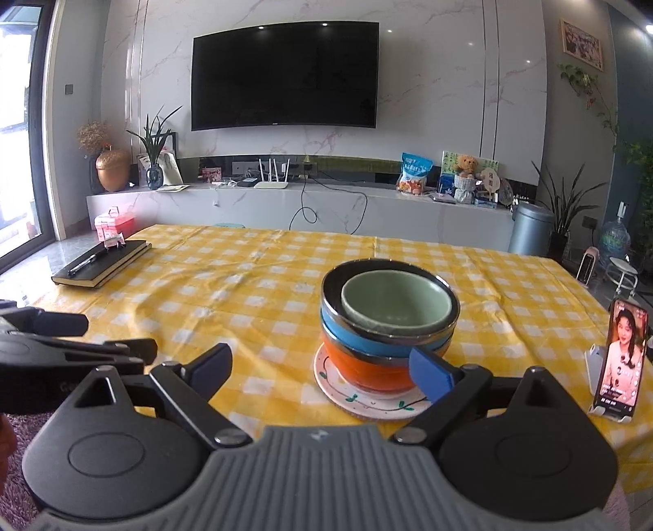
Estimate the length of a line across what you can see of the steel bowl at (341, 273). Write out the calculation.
Physical span ≈ 12.1 cm
Edge pixels: (321, 285), (457, 319)
Span in pixels = sqrt((457 - 321)^2 + (319 - 285)^2) = 140 px
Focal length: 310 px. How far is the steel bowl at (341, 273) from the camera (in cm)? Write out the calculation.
Depth = focal length * physical span / span in pixels = 310 * 12.1 / 140 = 26.8 cm
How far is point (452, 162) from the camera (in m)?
1.68
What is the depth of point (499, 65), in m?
1.35
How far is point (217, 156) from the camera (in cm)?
190.6
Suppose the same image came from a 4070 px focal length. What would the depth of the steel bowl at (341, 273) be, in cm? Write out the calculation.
Depth = focal length * physical span / span in pixels = 4070 * 12.1 / 140 = 351.8 cm
